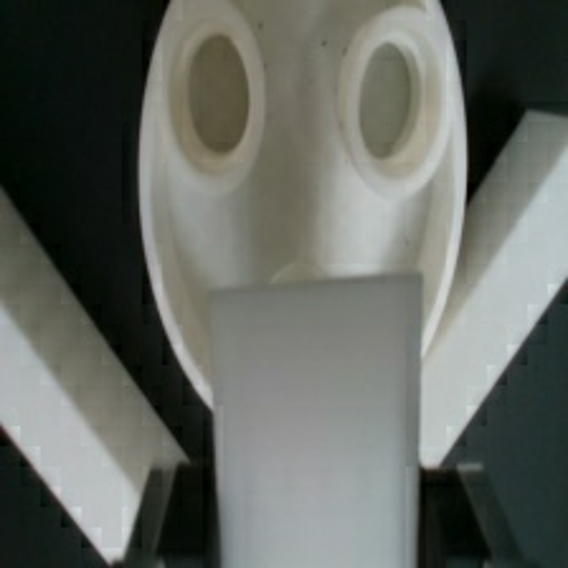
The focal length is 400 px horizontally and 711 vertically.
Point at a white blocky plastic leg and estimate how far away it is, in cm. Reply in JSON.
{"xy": [315, 386], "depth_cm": 7.8}
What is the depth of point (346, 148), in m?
0.13
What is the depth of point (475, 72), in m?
0.15
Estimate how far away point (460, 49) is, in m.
0.15
